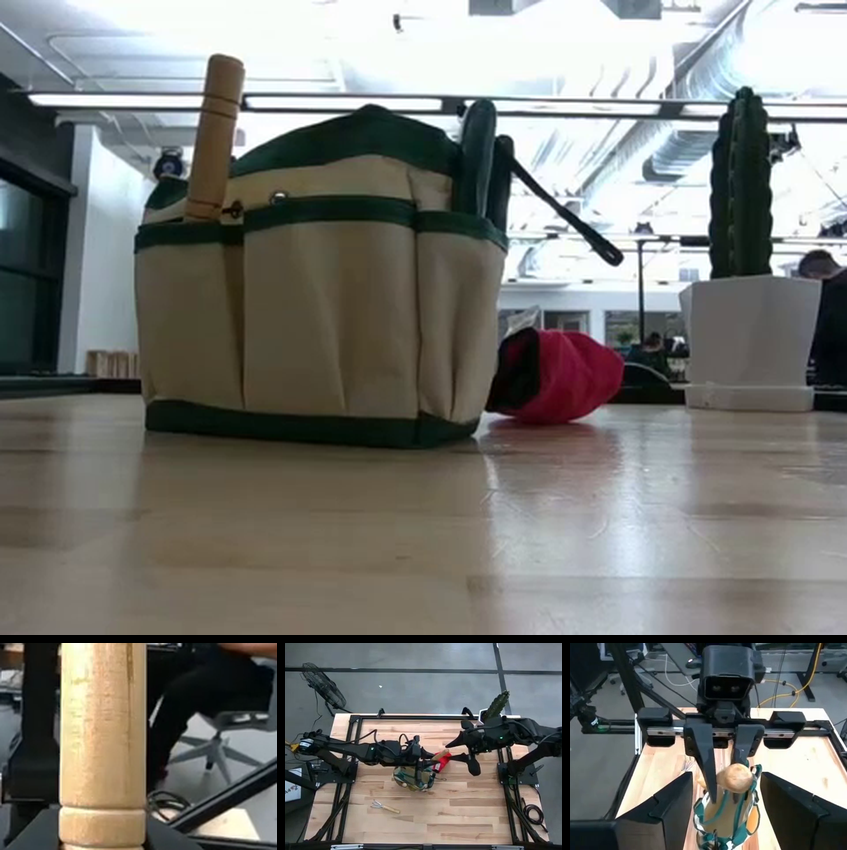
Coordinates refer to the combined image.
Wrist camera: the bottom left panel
hey which is further back, point 41,830 or point 16,818 point 16,818
hey which is further back, point 88,741 or point 11,786 point 11,786
hey which is further back, point 270,670 or point 44,646 point 270,670
Between point 11,786 and point 16,818, what's the distance? approximately 5.7 cm
What distance separates point 44,646 from point 41,830? approximately 42.6 cm
I need the actual distance from point 270,670 to point 88,741, not the on-screen one. approximately 172.8 cm
Camera distance of point 136,798? approximately 9.2 cm
